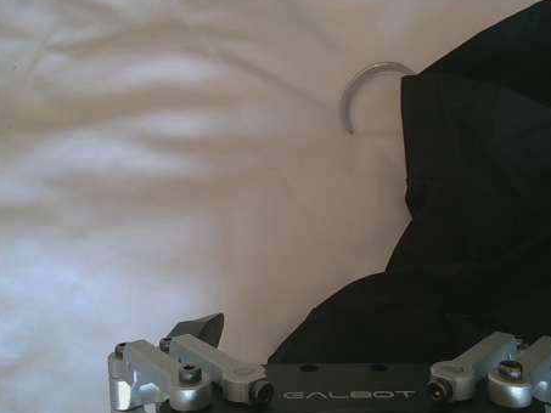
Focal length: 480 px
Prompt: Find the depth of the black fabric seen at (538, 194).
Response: Approx. 8.8in

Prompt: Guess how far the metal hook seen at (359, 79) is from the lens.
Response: Approx. 11.9in

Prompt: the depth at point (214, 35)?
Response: Approx. 13.6in

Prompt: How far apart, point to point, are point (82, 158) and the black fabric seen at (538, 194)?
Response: Approx. 10.2in

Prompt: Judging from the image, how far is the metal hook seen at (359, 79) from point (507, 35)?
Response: Approx. 3.5in

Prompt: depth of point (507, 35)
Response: Approx. 10.5in

